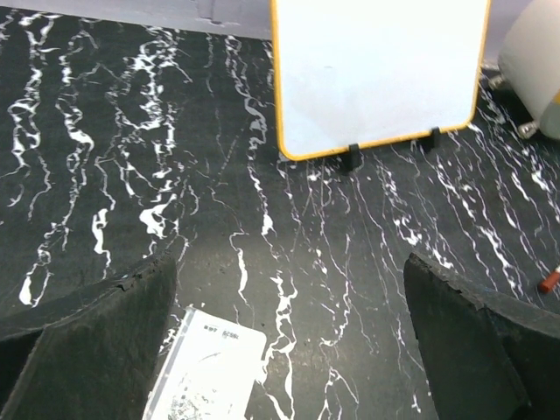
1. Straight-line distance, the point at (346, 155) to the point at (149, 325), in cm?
44.6
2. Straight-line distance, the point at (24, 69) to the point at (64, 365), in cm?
53.2
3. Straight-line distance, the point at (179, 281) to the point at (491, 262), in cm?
39.7
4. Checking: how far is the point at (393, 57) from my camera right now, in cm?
48.2
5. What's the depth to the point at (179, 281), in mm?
383
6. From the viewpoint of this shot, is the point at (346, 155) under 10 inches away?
Nope
